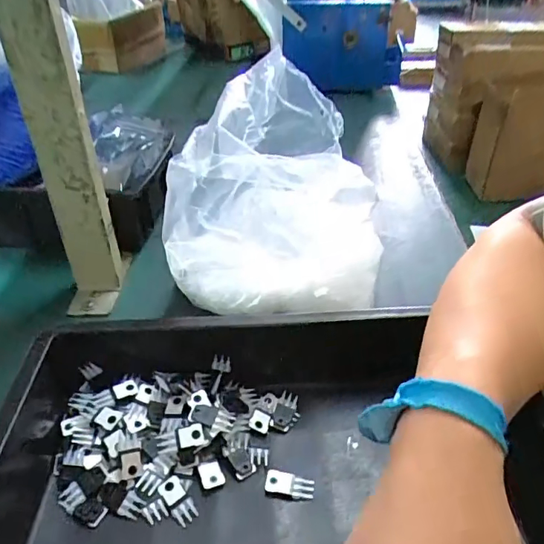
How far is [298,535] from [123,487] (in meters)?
0.127

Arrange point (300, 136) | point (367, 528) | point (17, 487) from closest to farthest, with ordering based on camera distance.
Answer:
point (367, 528)
point (17, 487)
point (300, 136)

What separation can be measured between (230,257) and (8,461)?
230mm

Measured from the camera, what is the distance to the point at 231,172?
373 mm

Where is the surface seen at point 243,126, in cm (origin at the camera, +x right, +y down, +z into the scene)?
(-2.5, -12.5, 43.1)

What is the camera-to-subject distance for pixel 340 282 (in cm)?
47.6

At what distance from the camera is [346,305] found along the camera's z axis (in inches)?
18.91

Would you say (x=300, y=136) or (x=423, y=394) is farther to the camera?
(x=300, y=136)

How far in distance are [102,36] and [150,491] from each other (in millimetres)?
1196

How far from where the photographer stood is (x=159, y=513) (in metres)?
0.347

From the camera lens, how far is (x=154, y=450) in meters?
0.369

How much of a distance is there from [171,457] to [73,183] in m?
0.284

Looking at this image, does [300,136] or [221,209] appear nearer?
[221,209]

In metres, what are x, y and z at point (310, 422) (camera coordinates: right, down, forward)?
(0.031, 0.123, 0.408)

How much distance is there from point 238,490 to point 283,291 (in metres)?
0.187

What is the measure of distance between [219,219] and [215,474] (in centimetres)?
19.5

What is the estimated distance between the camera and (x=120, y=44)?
1.186 meters

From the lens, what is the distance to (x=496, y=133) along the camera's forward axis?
2.407m

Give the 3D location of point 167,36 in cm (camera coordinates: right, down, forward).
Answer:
(-28.8, -65.1, 137.7)

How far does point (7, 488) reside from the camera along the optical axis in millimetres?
355

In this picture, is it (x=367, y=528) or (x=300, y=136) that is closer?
(x=367, y=528)

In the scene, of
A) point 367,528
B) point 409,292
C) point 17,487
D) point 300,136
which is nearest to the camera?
point 367,528

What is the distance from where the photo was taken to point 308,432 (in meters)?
0.400
